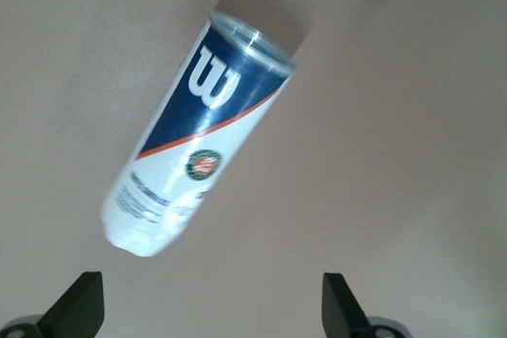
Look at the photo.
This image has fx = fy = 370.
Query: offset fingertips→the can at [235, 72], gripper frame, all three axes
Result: The three-part move needed to put the fingertips on the can at [235, 72] is 9mm to the right, 107mm up and 85mm forward.
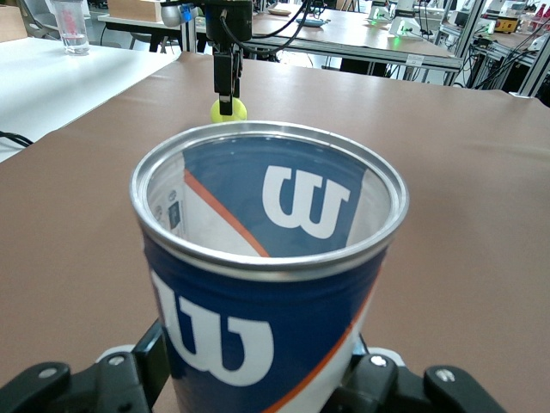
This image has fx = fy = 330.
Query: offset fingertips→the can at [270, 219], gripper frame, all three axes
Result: The three-part move needed to put the fingertips on the can at [270, 219] is 7mm to the right, 59mm up and 13mm back.
